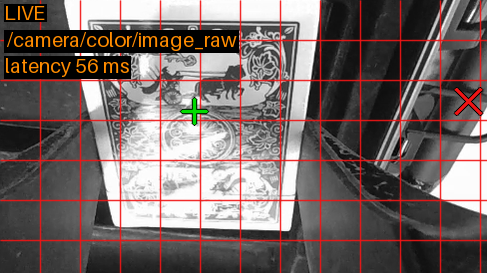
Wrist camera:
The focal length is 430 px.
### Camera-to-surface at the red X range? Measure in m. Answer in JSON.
{"answer_m": 0.185}

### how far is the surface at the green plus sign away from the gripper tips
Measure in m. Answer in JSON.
{"answer_m": 0.025}

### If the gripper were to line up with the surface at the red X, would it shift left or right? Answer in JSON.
{"answer": "right"}

